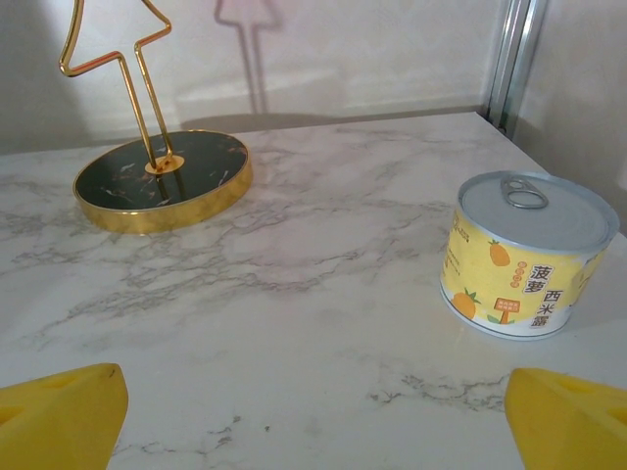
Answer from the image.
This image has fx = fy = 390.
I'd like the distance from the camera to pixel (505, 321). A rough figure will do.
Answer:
20cm
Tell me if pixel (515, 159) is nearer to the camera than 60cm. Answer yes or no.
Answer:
yes
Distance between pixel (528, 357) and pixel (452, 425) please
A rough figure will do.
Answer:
6cm
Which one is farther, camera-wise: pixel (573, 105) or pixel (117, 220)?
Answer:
pixel (573, 105)
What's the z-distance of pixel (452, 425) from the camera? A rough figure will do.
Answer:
17cm
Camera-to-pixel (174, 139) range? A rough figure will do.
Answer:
39cm
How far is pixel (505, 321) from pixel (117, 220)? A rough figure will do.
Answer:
28cm
